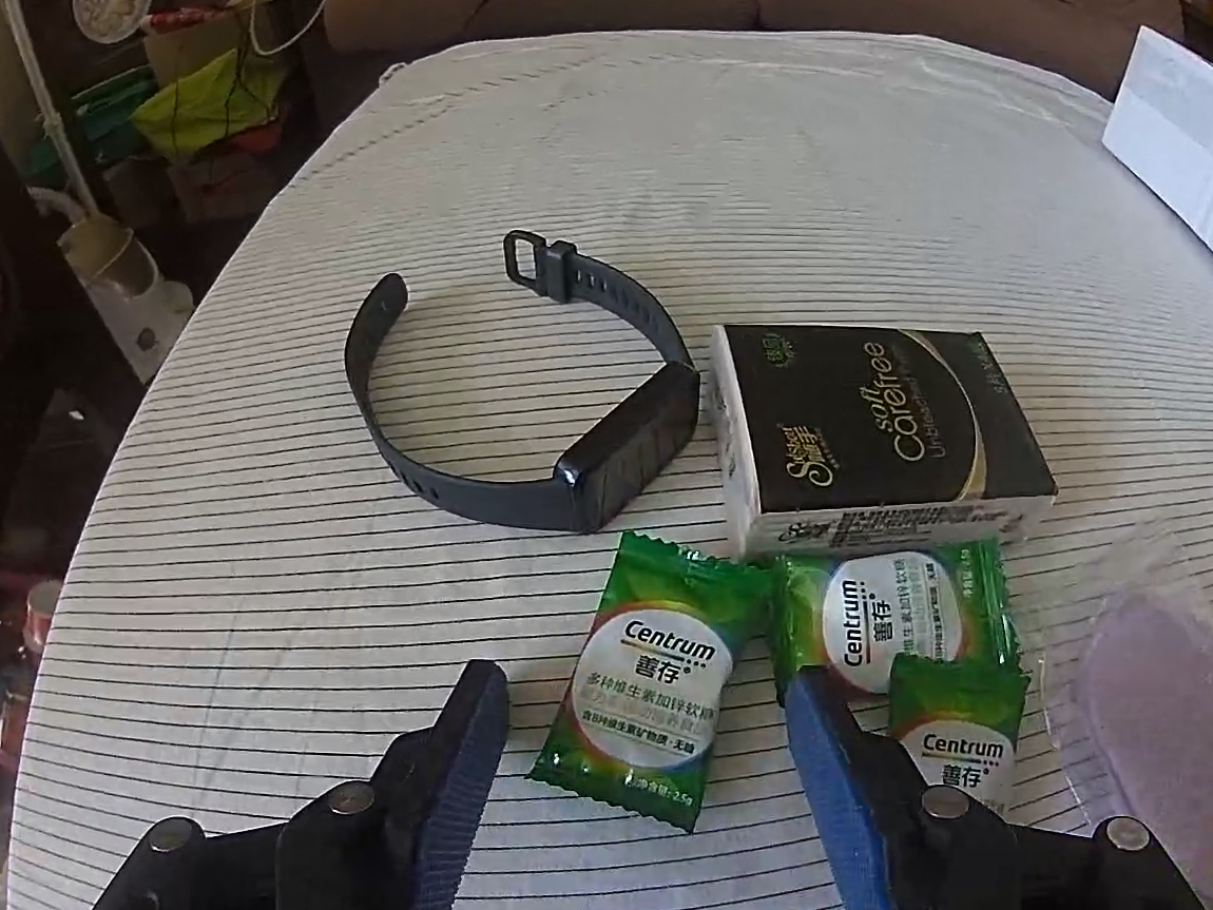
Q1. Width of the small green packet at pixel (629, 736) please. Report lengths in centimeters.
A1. Close to 2.8 centimeters.

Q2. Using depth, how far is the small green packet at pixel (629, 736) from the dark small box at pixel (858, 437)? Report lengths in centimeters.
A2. My estimate is 7.6 centimeters.

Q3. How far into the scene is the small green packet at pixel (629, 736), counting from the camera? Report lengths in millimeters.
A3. 115 millimeters from the camera.

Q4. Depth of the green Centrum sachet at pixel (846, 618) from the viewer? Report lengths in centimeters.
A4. About 12.8 centimeters from the camera.

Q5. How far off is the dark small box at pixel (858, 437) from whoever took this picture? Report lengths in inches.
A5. Maybe 5.1 inches.

